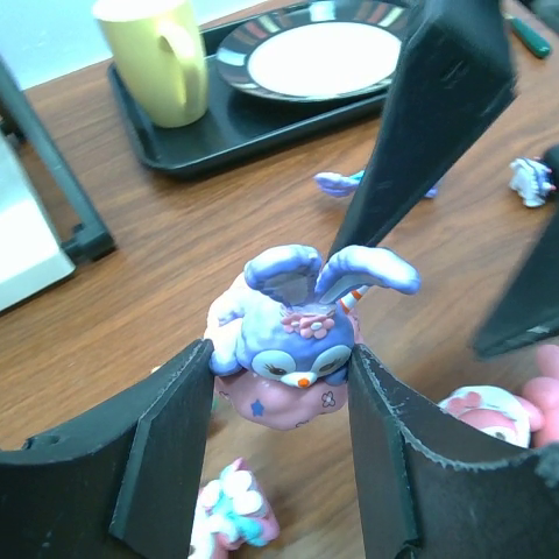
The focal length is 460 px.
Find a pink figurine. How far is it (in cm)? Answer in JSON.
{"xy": [234, 515], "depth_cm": 18.4}
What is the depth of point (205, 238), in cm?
33.4
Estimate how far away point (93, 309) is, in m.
0.302
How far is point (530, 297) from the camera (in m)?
0.148
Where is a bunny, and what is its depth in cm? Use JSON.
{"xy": [283, 331], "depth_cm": 12.4}
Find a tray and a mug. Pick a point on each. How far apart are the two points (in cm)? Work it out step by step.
Tray: at (245, 127), depth ~ 41.8 cm
Mug: at (154, 40), depth ~ 35.6 cm
Gap across the image ~ 8.1 cm
Depth gap = 41.8 - 35.6 = 6.2 cm
Distance = sqrt(gap across the image**2 + depth gap**2) = sqrt(8.1**2 + 6.2**2) = 10.2 cm
